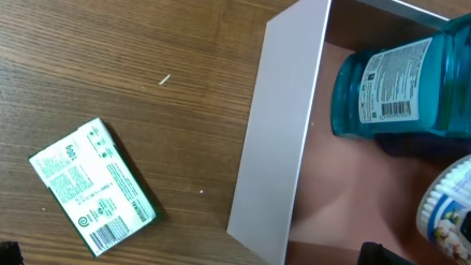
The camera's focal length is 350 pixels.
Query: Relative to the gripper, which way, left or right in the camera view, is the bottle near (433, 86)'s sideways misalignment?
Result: Right.
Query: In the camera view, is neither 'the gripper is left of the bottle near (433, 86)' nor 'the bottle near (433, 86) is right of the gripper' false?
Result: Yes.
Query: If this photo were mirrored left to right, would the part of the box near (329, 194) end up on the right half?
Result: No.
